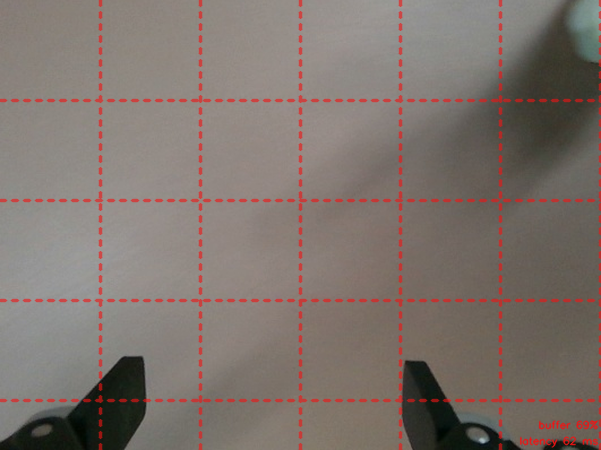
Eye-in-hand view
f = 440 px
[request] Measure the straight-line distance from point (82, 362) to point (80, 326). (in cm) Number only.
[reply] 2.7
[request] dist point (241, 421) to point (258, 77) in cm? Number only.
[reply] 25.1
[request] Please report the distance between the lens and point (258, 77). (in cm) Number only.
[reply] 29.7
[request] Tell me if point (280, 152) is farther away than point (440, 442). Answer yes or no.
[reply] Yes.
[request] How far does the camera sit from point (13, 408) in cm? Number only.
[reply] 31.7
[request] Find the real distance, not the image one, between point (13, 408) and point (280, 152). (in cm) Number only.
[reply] 26.8
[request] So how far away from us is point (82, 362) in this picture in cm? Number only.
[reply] 31.5
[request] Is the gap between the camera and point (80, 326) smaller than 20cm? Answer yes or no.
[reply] No.
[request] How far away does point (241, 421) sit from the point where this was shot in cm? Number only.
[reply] 33.0
